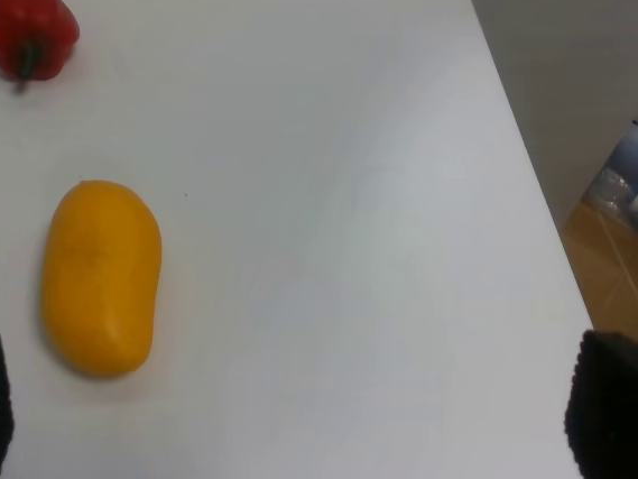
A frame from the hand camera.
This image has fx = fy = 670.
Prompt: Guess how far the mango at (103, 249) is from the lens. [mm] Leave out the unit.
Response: 373

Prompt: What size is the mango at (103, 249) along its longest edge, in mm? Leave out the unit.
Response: 114

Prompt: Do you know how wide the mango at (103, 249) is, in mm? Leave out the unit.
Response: 64

